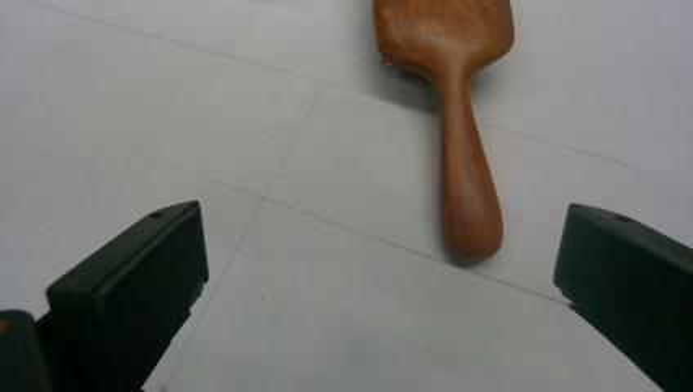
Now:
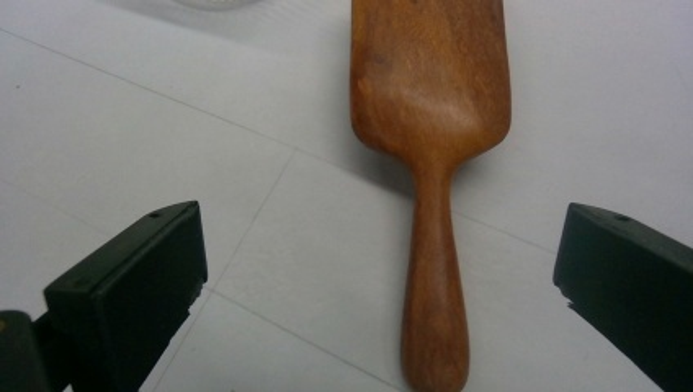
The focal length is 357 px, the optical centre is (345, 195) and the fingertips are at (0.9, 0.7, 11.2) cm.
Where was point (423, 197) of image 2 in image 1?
[447, 97]
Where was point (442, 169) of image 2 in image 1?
[460, 71]
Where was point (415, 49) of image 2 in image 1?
out of view
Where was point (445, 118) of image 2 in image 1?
[460, 31]
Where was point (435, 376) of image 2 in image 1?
[476, 236]
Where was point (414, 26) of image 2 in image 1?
out of view
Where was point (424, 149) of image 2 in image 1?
[444, 56]
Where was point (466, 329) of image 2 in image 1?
[496, 197]
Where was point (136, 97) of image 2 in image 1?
[173, 50]
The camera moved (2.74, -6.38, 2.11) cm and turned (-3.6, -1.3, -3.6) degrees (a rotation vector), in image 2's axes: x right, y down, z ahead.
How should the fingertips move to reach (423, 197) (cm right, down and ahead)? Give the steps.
Match in image 1: (447, 97)
Lens distortion: small
Corrected for the turn = (447, 97) rotated by (3.6, 1.3, 3.6) degrees = (465, 79)
Parallax in y = 79 − 197 = -118 px
Pixels from centre = 79 − 195 = -116 px
Depth = (focal length × move down − pixels from centre × move ahead) / parallax = (357 × (-6.38) − (-116) × 2.11) / (-118) = (-2277.66 − (-244.76)) / (-118) = -2032.9 / (-118) = 17.2 cm
Right of the camera = (x − centre x) × depth / focal length = (423 − 345) × 17.2 / 357 = 3.8 cm
Down from the camera = (y − centre y) × depth / focal length = (197 − 195) × 17.2 / 357 = 0.1 cm
Offset = (right, down, depth) − fingertips = (3.8, 0.1, 17.2) − (0.9, 0.7, 11.2) = (2.9, -0.6, 6.0) cm
Would closing now pinch that exact spot? no
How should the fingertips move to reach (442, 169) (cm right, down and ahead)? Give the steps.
Match in image 1: (460, 71)
Lens distortion: small
Corrected for the turn = (460, 71) rotated by (3.6, 1.3, 3.6) degrees = (480, 52)
Parallax in y = 52 − 169 = -117 px
Pixels from centre = 52 − 195 = -143 px
Depth = (focal length × move down − pixels from centre × move ahead) / parallax = (357 × (-6.38) − (-143) × 2.11) / (-117) = (-2277.66 − (-301.73)) / (-117) = -1975.93 / (-117) = 16.9 cm
Right of the camera = (x − centre x) × depth / focal length = (442 − 345) × 16.9 / 357 = 4.6 cm
Down from the camera = (y − centre y) × depth / focal length = (169 − 195) × 16.9 / 357 = -1.2 cm
Offset = (right, down, depth) − fingertips = (4.6, -1.2, 16.9) − (0.9, 0.7, 11.2) = (3.7, -1.9, 5.7) cm
Would closing now pinch that exact spot? no
